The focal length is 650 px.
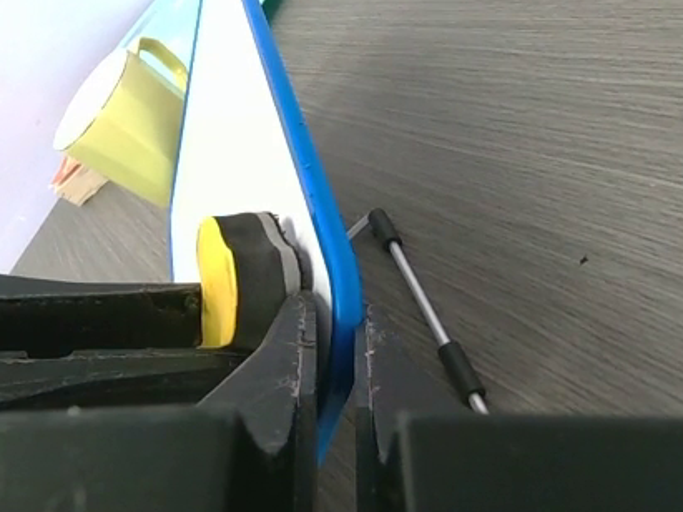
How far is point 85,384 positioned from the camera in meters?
0.132

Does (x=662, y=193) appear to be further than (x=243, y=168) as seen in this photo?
Yes

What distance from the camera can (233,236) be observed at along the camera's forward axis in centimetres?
15.1

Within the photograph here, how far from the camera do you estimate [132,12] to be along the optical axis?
2.655 feet

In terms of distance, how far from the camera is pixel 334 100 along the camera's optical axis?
442 millimetres

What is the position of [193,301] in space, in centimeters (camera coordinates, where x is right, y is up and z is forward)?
(-3.8, -1.2, 16.8)

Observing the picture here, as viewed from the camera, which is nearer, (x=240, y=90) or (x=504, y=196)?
(x=240, y=90)

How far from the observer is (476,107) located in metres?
0.340

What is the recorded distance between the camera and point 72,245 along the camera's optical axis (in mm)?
666

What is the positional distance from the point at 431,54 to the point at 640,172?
0.174 meters

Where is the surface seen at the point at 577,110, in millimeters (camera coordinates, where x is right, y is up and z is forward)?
(107, 66, 291)

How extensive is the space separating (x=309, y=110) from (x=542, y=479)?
1.443 feet

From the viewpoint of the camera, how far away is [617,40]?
29.3cm

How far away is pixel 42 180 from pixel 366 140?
1.891 ft

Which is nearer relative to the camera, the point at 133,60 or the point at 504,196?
the point at 504,196

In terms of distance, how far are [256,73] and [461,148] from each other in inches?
6.12

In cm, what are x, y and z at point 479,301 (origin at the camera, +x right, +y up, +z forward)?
(6.0, -2.0, 28.1)

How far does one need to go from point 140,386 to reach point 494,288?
0.177 m

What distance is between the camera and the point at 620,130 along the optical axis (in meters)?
0.270

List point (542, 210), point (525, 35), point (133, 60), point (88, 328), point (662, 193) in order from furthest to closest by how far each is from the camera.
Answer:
1. point (133, 60)
2. point (525, 35)
3. point (542, 210)
4. point (662, 193)
5. point (88, 328)

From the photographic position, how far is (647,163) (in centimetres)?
25.4

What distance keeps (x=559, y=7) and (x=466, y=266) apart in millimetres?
149

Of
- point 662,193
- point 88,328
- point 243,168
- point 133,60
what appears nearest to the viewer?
point 88,328
